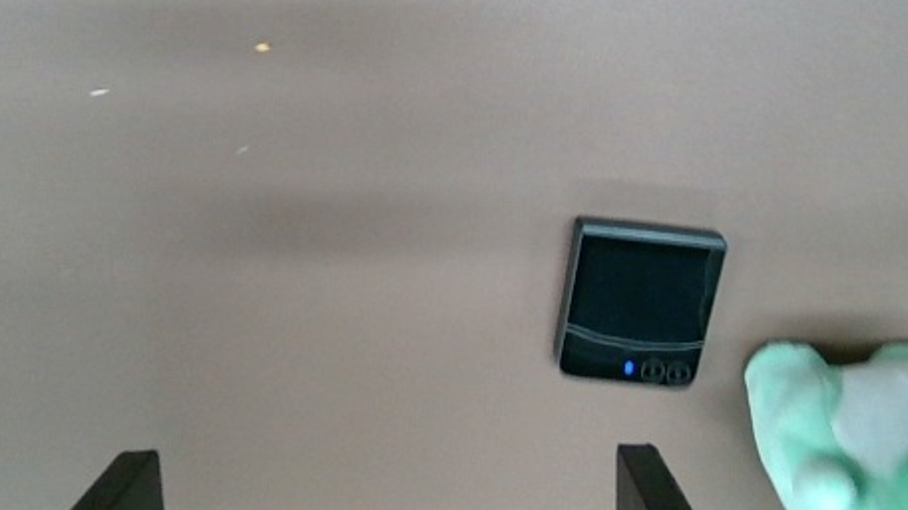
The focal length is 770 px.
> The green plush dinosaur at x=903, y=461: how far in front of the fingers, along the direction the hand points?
0.116 metres
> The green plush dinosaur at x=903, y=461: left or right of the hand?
right
